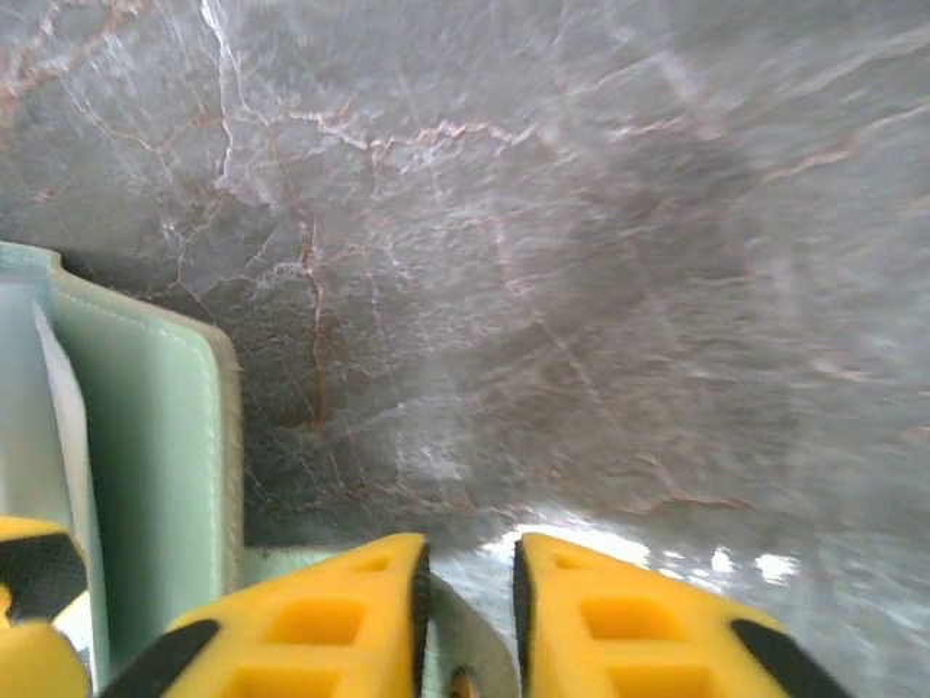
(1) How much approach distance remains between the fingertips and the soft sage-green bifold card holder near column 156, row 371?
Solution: Looking down the gripper's axis, the fingertips are behind the soft sage-green bifold card holder near column 156, row 371 by 2.5 cm.
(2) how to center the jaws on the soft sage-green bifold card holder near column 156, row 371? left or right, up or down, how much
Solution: Pointing the fingers straight at the soft sage-green bifold card holder near column 156, row 371 calls for a shift of 6.0 cm left and 2.1 cm up.
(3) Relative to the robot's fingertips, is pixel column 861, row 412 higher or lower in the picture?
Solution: Pixel column 861, row 412 is higher in the picture.
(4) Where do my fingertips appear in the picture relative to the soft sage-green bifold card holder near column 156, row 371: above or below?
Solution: In the picture, the fingertips are below the soft sage-green bifold card holder near column 156, row 371.
